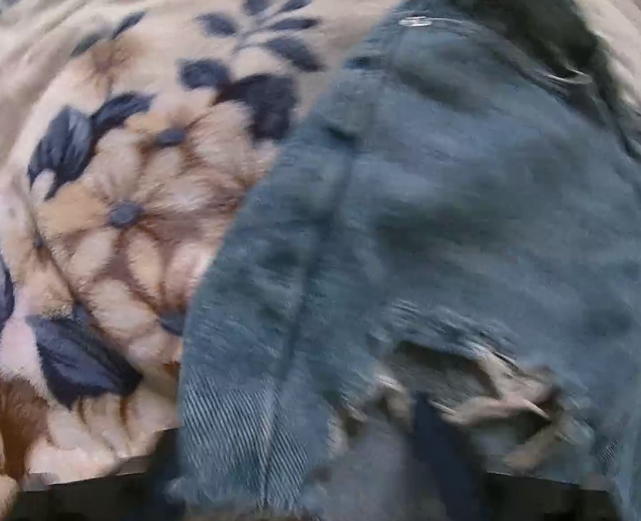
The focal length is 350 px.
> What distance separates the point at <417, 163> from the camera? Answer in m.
around 0.123m
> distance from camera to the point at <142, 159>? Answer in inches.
around 4.8in
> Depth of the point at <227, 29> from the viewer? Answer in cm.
around 14.1cm
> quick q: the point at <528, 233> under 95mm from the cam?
no
